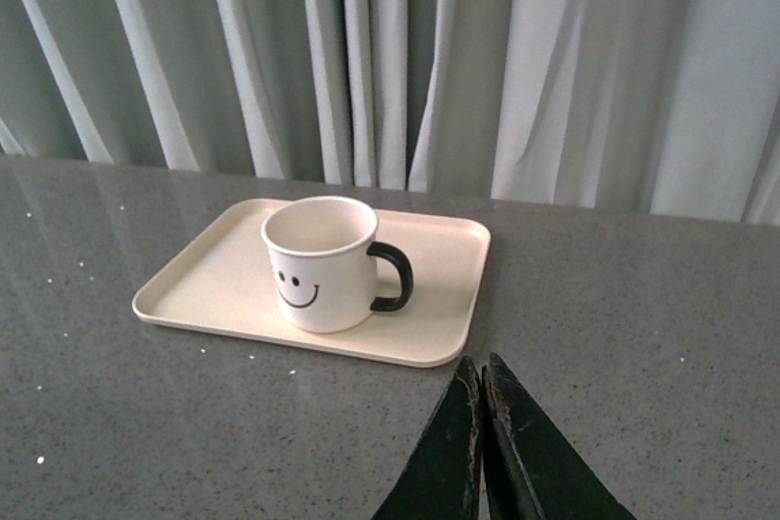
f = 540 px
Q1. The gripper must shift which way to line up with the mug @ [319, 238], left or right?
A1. Left.

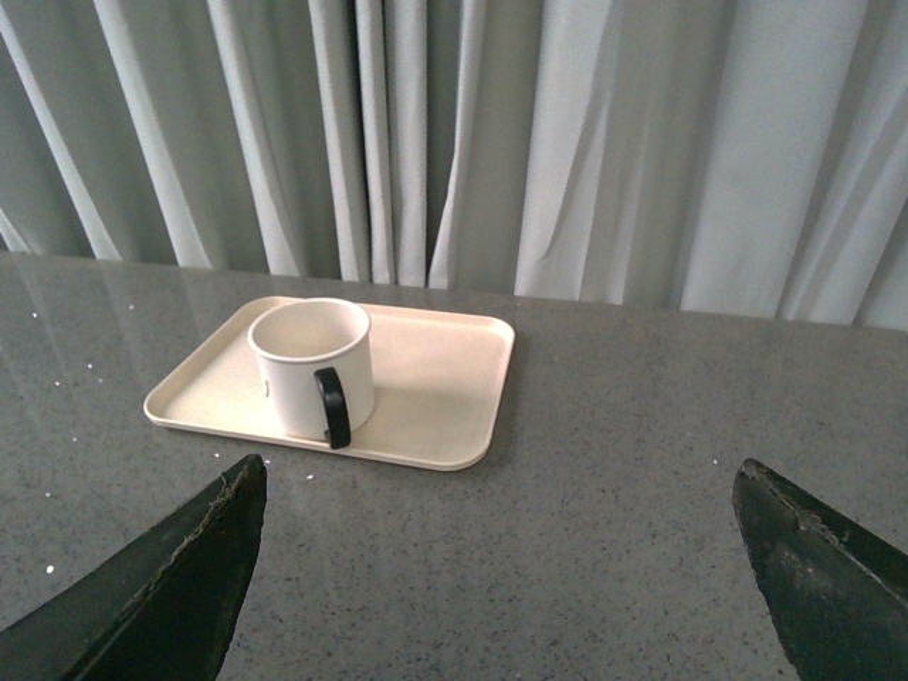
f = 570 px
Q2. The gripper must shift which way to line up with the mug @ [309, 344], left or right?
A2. Left.

